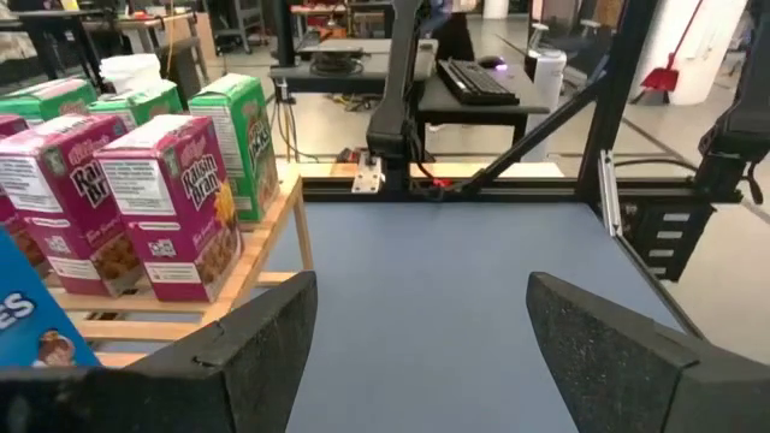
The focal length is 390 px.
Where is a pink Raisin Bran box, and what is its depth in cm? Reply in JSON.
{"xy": [161, 164], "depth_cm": 22.9}
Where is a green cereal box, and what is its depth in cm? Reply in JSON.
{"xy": [229, 101], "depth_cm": 32.0}
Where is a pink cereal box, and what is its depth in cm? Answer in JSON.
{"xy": [52, 176], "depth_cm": 24.1}
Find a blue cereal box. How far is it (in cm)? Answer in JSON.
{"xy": [41, 340], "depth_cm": 18.4}
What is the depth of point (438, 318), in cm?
50.1
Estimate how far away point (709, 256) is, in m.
1.968
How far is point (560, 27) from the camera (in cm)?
476.0
